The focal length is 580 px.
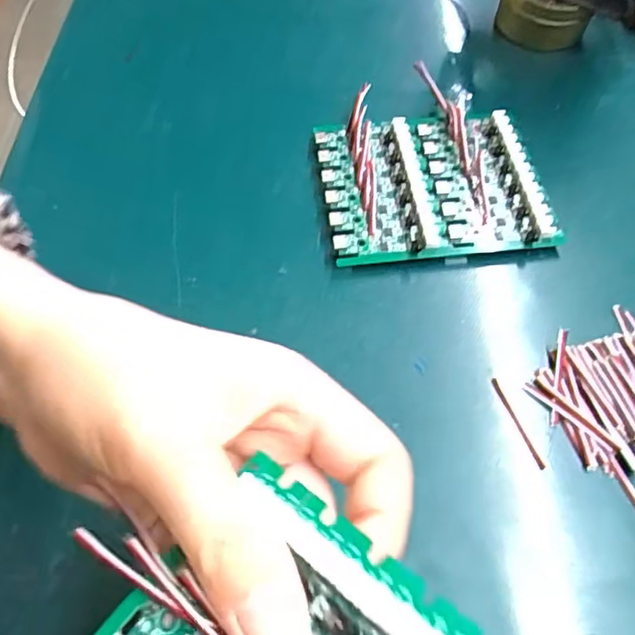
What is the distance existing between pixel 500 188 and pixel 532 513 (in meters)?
0.177

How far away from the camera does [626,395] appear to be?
26.2 centimetres

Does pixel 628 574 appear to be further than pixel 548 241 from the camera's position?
No

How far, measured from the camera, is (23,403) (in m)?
0.170

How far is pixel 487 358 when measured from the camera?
0.938 ft

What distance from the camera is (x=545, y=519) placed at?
0.810 feet

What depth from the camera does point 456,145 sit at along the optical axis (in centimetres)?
34.5

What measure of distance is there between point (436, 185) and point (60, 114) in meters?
0.499

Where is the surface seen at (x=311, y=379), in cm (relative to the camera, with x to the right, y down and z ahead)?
(-0.2, 1.9, 17.7)

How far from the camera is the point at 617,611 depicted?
230mm

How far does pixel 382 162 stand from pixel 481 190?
0.193 ft

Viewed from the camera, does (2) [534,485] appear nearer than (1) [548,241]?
Yes

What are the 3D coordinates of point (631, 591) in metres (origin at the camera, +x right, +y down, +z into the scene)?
(0.126, 0.110, 0.234)

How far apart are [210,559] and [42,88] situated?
635 millimetres

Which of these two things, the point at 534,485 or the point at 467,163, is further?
the point at 467,163

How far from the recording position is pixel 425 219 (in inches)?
12.26

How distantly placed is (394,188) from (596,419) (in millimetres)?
159

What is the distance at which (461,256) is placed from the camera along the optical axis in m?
0.314

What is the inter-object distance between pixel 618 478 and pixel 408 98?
0.263 m

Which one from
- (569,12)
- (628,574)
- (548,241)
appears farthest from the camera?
(569,12)

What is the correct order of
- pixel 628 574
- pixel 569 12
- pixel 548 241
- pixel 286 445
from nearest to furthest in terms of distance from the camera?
pixel 286 445 < pixel 628 574 < pixel 548 241 < pixel 569 12

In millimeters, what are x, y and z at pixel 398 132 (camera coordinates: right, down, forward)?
(48, -110, 344)

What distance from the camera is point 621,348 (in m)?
0.273
